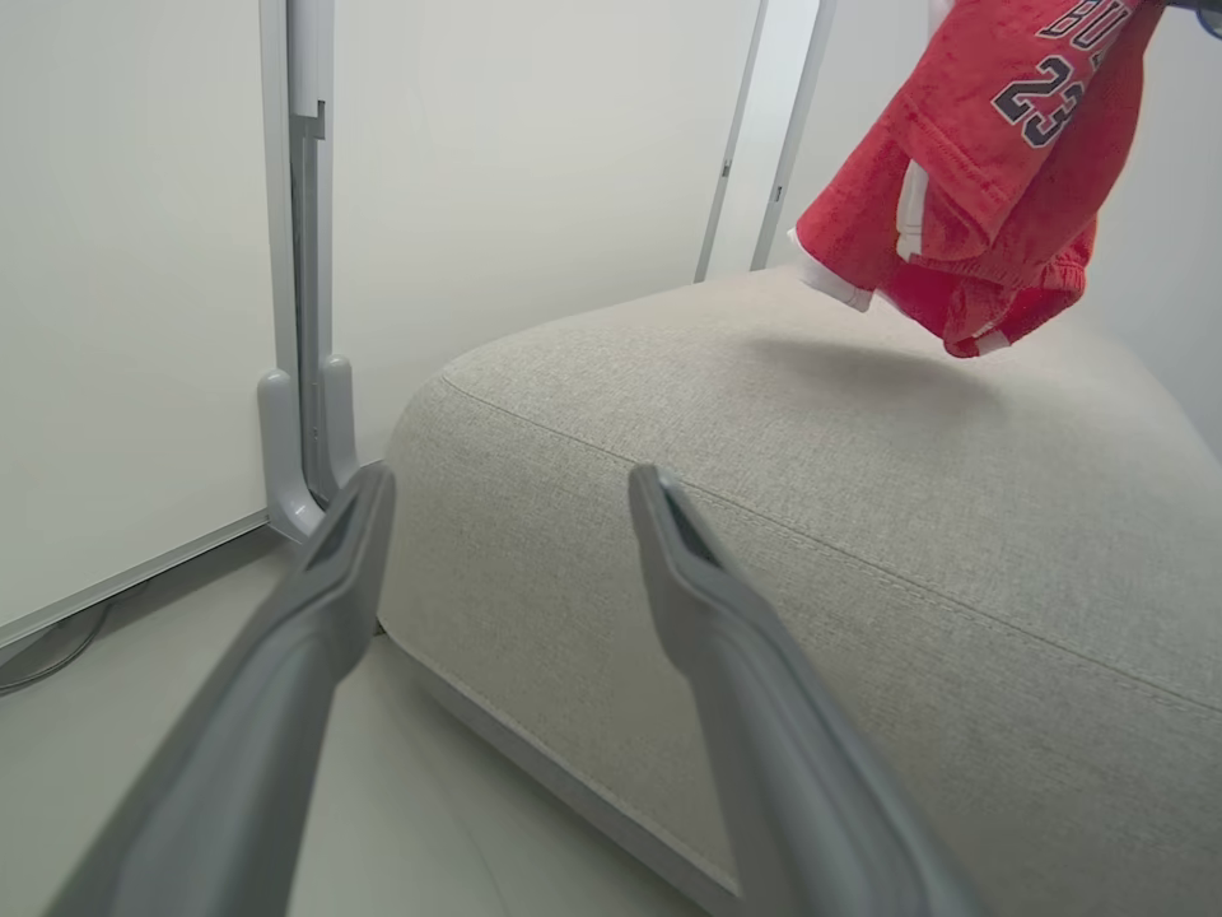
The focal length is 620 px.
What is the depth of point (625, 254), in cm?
118.3
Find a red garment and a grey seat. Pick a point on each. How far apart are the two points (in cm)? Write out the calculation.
Red garment: pixel (1021, 154), depth ≈ 30.0 cm
Grey seat: pixel (982, 517), depth ≈ 29.7 cm
Difference in the image plane ≈ 18.3 cm
Depth difference = 30.0 − 29.7 = 0.3 cm
Straight-line distance = √(difference in the image plane² + depth difference²) = √(18.3² + 0.3²) = 18.3 cm
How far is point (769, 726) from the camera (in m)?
0.060
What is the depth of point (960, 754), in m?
0.259
